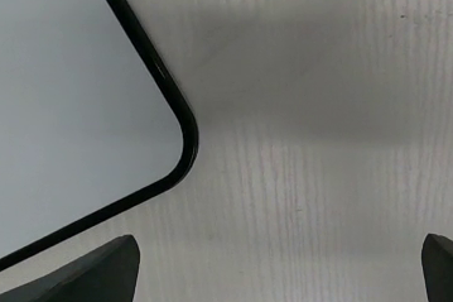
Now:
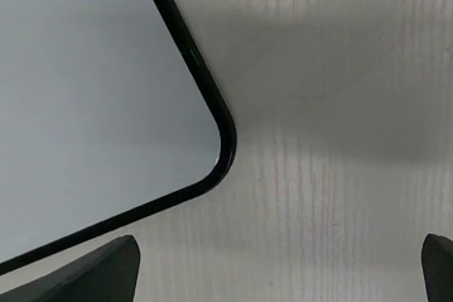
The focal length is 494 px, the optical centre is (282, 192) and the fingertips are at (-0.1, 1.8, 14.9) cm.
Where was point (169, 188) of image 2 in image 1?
[136, 186]
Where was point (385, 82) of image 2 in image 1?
[335, 71]
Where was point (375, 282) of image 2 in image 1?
[340, 263]
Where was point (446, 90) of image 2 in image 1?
[392, 75]
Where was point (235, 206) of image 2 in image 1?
[201, 199]
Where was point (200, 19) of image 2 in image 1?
[154, 20]
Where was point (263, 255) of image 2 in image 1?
[232, 246]
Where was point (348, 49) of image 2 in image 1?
[299, 42]
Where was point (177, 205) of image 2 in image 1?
[144, 202]
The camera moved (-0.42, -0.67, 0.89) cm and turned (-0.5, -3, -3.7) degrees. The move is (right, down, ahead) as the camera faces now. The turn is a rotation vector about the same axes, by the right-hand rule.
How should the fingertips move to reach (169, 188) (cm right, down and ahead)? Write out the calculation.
Same point in image 1: (136, 186)
Lens distortion: small
Without the rotation = (136, 186) rotated by (0.5, 3, 3.7) degrees = (164, 173)
Shift in y = 173 - 188 = -15 px
Pixels from centre = 173 - 192 = -19 px
Depth = (focal length * move down - pixels from centre * move ahead) / shift = (494 * (-0.67) - (-19) * 0.89) / (-15) = (-330.98 - (-16.91)) / (-15) = -314.07 / (-15) = 20.9 cm
Right of the camera = (x - centre x) * depth / focal length = (169 - 282) * 20.9 / 494 = -4.8 cm
Down from the camera = (y - centre y) * depth / focal length = (188 - 192) * 20.9 / 494 = -0.2 cm
Offset = (right, down, depth) - fingertips = (-4.8, -0.2, 20.9) - (-0.1, 1.8, 14.9) = (-4.7, -2.0, 6.0) cm
Between the fingers? no
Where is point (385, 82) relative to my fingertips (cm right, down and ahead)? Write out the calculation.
Same point in image 1: (335, 71)
Lens distortion: small
Without the rotation = (335, 71) rotated by (0.5, 3, 3.7) degrees = (369, 70)
Shift in x = 369 - 385 = -16 px
Pixels from centre = 369 - 282 = 87 px
Depth = (focal length * move right - pixels from centre * move ahead) / shift = (494 * (-0.42) - 87 * 0.89) / (-16) = (-207.48 - 77.43) / (-16) = -284.91 / (-16) = 17.8 cm
Right of the camera = (x - centre x) * depth / focal length = (385 - 282) * 17.8 / 494 = 3.7 cm
Down from the camera = (y - centre y) * depth / focal length = (82 - 192) * 17.8 / 494 = -4.0 cm
Offset = (right, down, depth) - fingertips = (3.7, -4.0, 17.8) - (-0.1, 1.8, 14.9) = (3.8, -5.8, 2.9) cm
Between the fingers? no
